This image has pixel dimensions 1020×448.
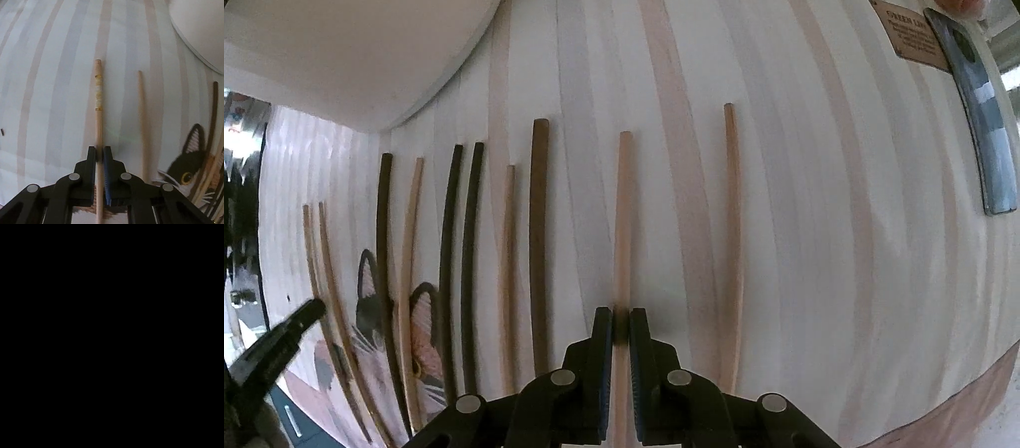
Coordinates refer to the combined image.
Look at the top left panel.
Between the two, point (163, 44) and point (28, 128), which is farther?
point (163, 44)

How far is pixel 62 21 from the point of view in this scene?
0.446 ft

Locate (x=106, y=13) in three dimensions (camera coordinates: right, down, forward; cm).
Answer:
(-0.3, -12.7, 14.0)

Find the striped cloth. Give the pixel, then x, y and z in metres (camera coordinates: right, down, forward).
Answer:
(30, 75), at (-0.088, -0.042, 0.124)

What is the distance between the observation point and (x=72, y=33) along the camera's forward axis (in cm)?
13.3

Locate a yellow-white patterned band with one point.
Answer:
(98, 106)

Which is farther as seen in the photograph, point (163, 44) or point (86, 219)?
point (163, 44)

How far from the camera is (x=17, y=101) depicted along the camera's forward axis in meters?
0.12

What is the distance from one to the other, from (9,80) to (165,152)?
19.1 centimetres

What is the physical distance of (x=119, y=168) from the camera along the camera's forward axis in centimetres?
8.3

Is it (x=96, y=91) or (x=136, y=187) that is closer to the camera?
(x=136, y=187)

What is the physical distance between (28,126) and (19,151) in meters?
0.03

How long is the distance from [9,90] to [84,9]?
141 millimetres

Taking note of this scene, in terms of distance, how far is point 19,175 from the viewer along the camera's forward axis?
4.24 inches

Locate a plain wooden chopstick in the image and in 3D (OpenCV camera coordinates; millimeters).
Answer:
(142,124), at (29, 11, 123)

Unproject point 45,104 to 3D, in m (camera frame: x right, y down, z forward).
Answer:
(-0.066, -0.008, 0.121)

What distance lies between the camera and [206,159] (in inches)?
4.83

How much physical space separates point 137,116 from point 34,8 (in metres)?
0.22

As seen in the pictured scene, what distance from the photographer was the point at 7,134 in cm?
11.4

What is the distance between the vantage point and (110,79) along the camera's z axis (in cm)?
12.7
